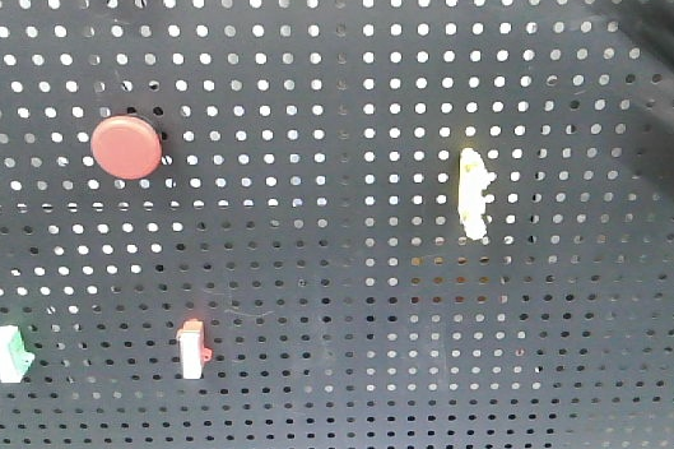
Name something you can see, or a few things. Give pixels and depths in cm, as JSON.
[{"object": "black perforated pegboard panel", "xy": [263, 202], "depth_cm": 40.8}, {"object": "large red push button", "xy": [126, 147], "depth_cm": 36.4}]
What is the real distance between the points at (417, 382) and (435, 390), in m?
0.016
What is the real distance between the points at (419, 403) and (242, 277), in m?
0.171
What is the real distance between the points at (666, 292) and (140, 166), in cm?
36.7
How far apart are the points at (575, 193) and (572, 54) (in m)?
0.092
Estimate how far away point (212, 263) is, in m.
0.426
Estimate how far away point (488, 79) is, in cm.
37.7
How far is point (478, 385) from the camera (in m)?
0.481
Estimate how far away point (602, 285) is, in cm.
44.7
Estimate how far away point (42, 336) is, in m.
0.449
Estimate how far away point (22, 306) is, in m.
0.436
